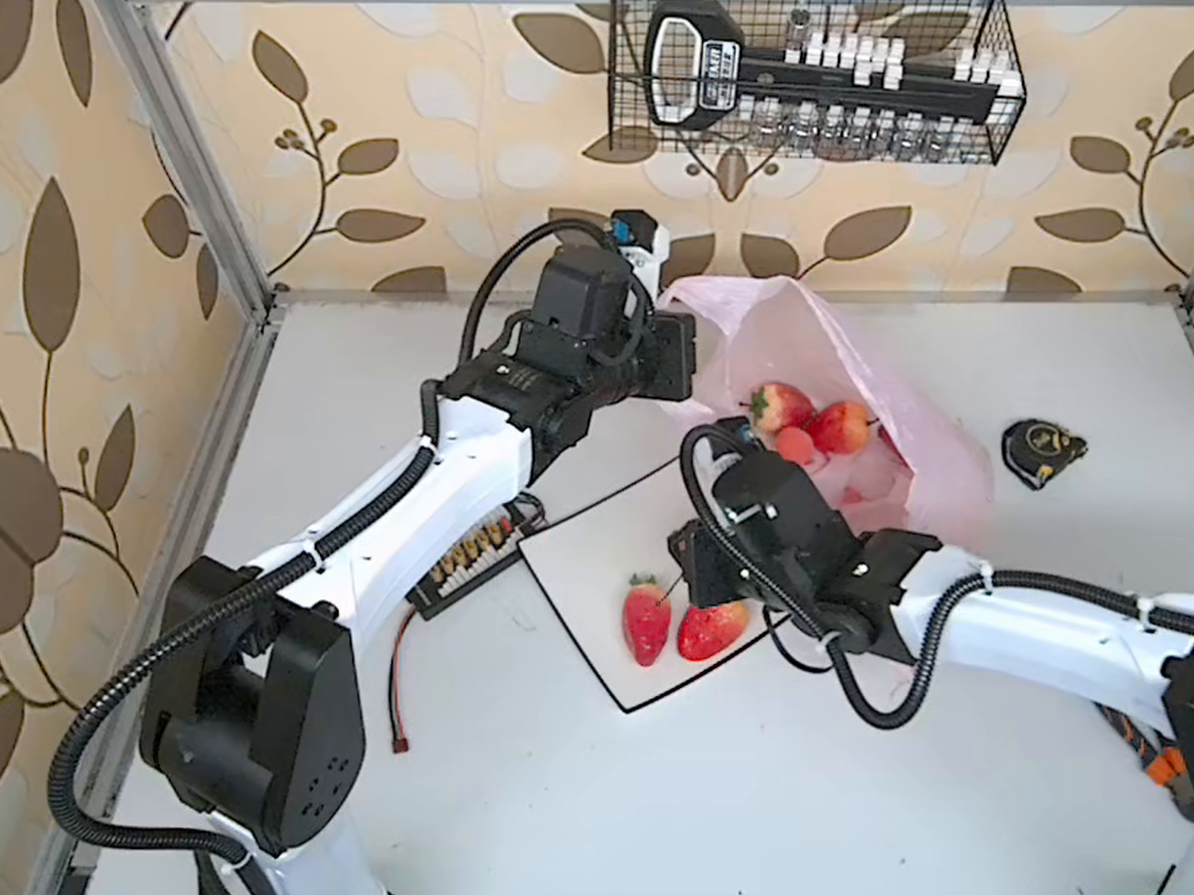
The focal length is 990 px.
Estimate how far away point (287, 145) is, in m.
1.103
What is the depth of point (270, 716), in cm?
46.1
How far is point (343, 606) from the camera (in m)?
0.480
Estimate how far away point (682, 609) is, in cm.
93.6
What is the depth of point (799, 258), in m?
1.228
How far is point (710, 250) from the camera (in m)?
1.213
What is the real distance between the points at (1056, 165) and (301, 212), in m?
0.878
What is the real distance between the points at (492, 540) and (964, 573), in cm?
53.0
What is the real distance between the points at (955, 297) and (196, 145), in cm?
90.5
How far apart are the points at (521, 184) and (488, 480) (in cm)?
63.5
